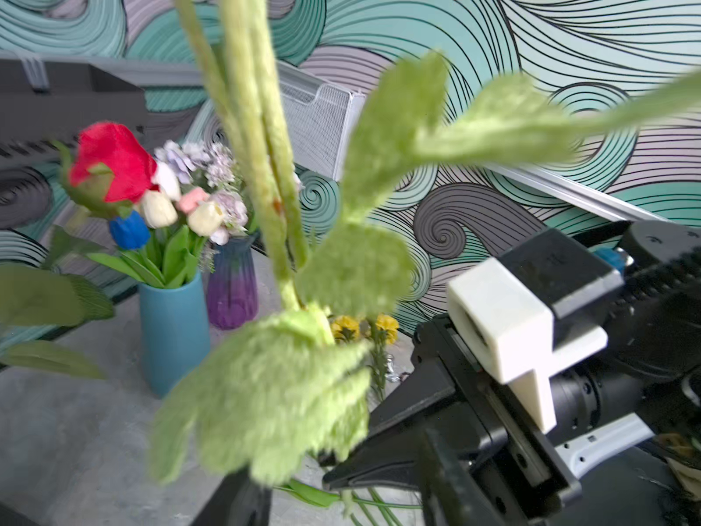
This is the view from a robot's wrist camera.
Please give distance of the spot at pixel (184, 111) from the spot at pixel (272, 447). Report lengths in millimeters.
701

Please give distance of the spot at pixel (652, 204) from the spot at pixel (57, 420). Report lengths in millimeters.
981

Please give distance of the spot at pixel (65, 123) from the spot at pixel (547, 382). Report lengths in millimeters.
464

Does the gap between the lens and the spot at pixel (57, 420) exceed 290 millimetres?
Yep.

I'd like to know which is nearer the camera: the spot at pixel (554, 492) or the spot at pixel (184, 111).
spot at pixel (554, 492)

